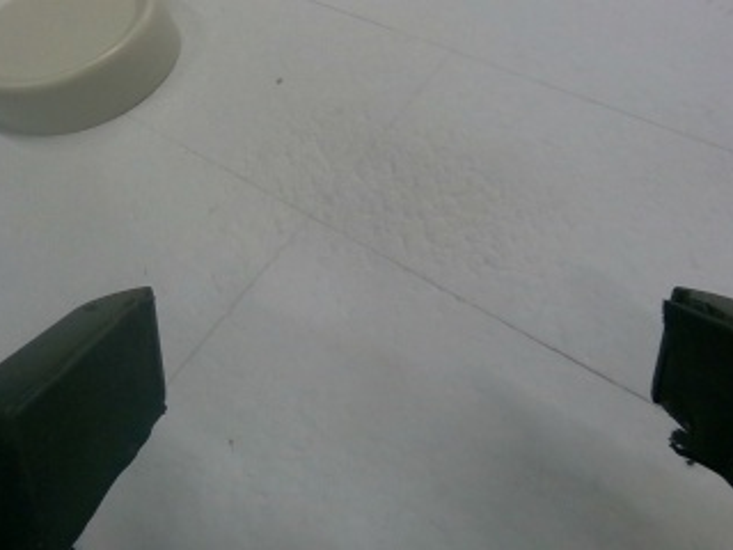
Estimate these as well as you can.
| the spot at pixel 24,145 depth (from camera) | 190 millimetres |
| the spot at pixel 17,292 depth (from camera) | 159 millimetres |
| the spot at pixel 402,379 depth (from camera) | 138 millimetres |
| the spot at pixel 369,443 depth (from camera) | 130 millimetres |
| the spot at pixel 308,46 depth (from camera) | 205 millimetres |
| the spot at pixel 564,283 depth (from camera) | 148 millimetres |
